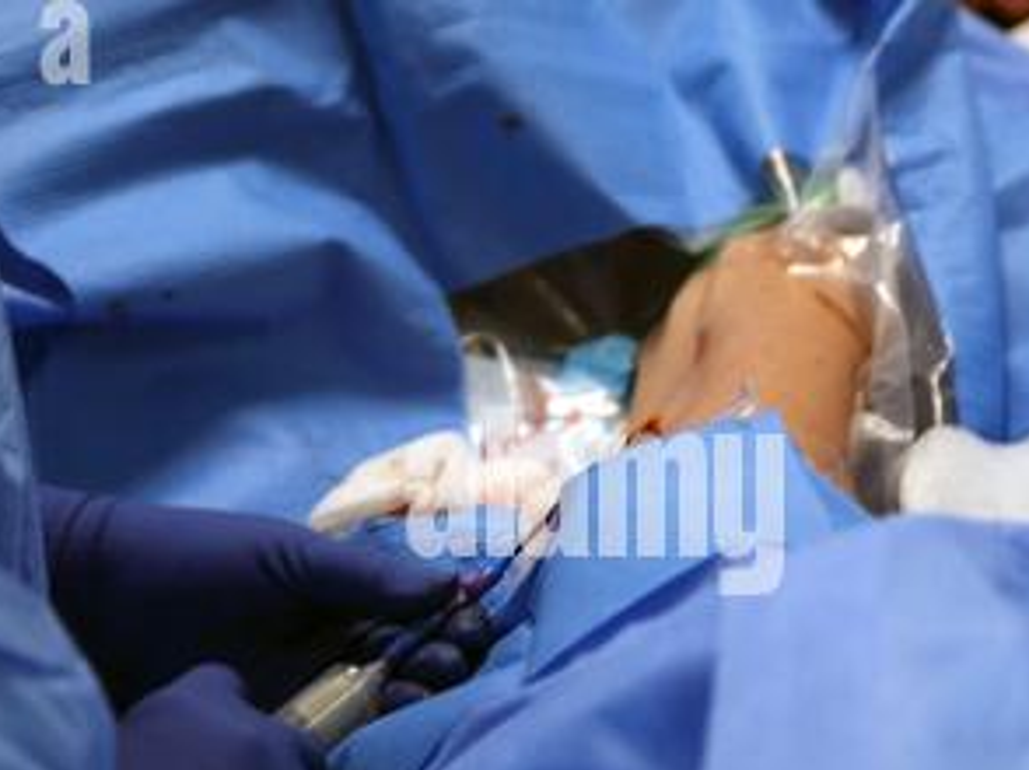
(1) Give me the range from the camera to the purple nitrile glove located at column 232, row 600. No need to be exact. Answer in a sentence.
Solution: From the viewpoint of this photo, the purple nitrile glove located at column 232, row 600 is 97cm away.
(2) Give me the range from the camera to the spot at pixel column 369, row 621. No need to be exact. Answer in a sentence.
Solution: From the viewpoint of this photo, the spot at pixel column 369, row 621 is 97cm away.
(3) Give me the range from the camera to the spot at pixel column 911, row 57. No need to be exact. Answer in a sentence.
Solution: From the viewpoint of this photo, the spot at pixel column 911, row 57 is 113cm away.
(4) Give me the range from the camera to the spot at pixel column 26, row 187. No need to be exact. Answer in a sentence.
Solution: From the viewpoint of this photo, the spot at pixel column 26, row 187 is 105cm away.
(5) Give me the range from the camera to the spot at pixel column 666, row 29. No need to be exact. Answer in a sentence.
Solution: From the viewpoint of this photo, the spot at pixel column 666, row 29 is 119cm away.
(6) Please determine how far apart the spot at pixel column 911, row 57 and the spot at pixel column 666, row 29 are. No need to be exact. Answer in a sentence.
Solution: Between the spot at pixel column 911, row 57 and the spot at pixel column 666, row 29, the distance is 12cm.
